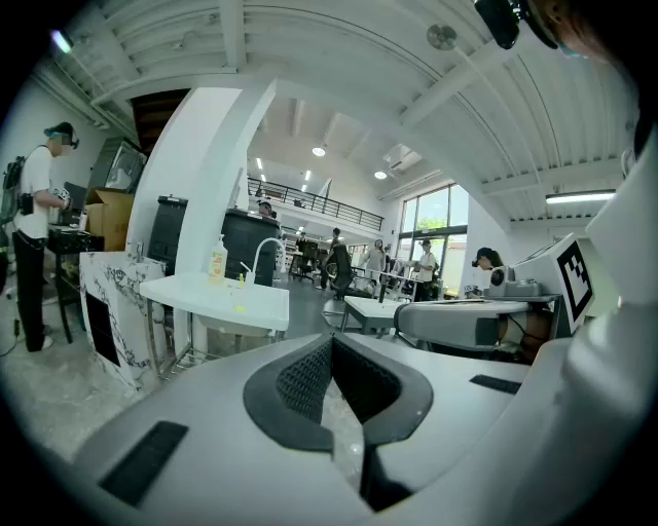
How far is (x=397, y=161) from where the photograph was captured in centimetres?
502.4

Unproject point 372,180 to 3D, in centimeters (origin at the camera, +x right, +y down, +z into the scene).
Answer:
(219.0, -398.3, 700.9)

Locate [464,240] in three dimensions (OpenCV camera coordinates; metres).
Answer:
(4.503, -0.665, 4.171)

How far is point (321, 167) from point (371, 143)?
91.20 inches

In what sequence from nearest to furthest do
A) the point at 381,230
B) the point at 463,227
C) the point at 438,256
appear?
the point at 463,227
the point at 438,256
the point at 381,230

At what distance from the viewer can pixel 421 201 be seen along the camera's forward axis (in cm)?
642.9

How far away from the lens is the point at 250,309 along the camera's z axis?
0.650 meters

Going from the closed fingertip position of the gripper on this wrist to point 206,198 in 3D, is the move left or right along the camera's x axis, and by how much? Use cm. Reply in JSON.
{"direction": "left", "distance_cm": 86.0}

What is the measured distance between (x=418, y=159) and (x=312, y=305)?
6413 millimetres

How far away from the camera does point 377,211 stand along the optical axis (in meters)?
7.253

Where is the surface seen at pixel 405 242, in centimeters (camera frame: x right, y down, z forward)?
(373.2, -87.0, 702.7)

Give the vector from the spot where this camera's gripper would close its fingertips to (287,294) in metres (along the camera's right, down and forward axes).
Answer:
(-0.282, 0.171, 0.902)

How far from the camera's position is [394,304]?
1.435 meters

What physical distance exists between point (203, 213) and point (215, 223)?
0.423 feet

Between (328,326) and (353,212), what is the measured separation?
5.995 metres

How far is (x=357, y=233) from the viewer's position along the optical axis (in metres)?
7.076

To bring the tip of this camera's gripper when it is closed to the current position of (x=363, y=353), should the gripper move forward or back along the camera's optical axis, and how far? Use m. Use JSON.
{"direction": "back", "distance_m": 0.033}

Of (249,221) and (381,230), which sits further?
(381,230)

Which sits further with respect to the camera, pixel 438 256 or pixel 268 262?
pixel 438 256

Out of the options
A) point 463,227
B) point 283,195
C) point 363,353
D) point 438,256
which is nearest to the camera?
point 363,353

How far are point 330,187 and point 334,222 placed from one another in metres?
1.576

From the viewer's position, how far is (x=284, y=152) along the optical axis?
215.75 inches

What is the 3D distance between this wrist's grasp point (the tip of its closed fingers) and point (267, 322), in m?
0.608

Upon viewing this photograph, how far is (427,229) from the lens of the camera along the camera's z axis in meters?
5.889

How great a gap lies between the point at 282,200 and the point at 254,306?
644.2 cm

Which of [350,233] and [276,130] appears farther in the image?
[350,233]

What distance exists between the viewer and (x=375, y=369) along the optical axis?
6.6cm
